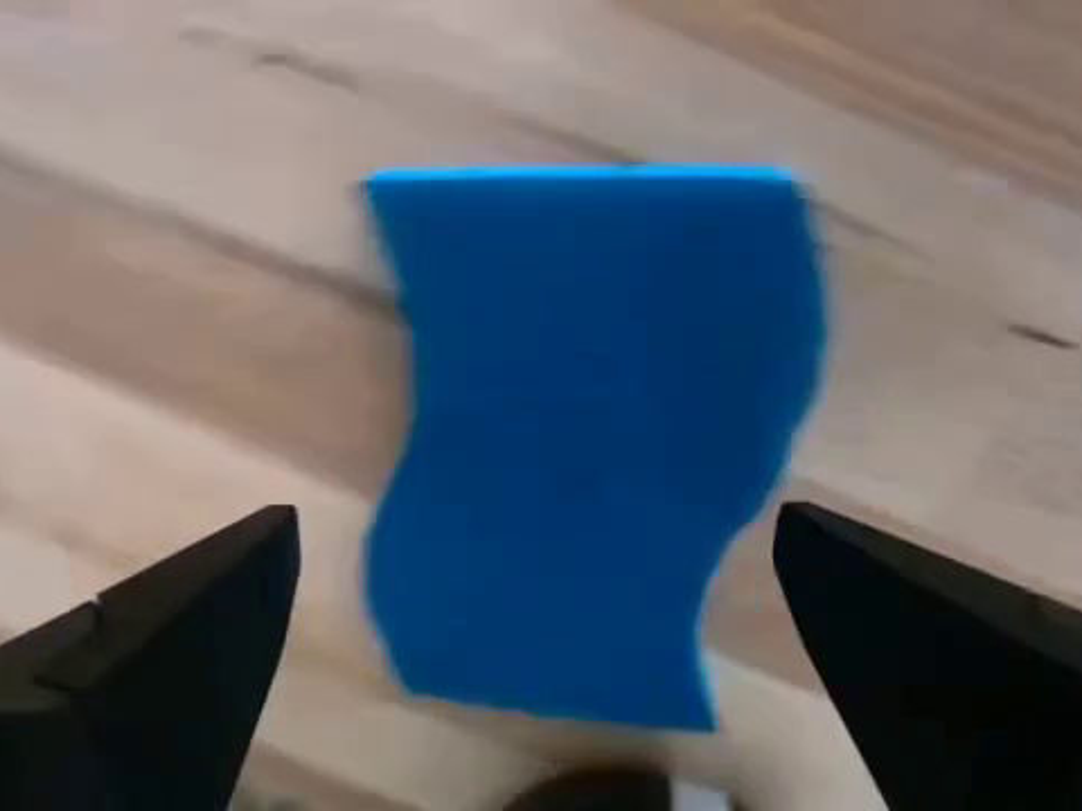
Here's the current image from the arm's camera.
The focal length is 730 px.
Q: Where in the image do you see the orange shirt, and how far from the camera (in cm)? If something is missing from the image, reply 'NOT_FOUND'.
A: NOT_FOUND
Q: sponge visible? Yes or no?
A: yes
